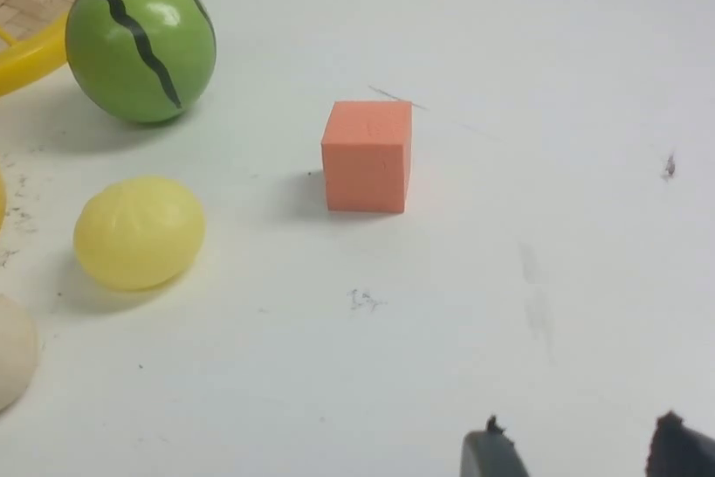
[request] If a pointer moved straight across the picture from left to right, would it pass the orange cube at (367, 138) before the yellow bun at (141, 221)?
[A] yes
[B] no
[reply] [B]
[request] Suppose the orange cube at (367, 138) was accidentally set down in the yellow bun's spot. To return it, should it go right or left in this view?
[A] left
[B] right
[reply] [B]
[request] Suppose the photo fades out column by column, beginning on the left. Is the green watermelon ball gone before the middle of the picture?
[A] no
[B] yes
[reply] [B]
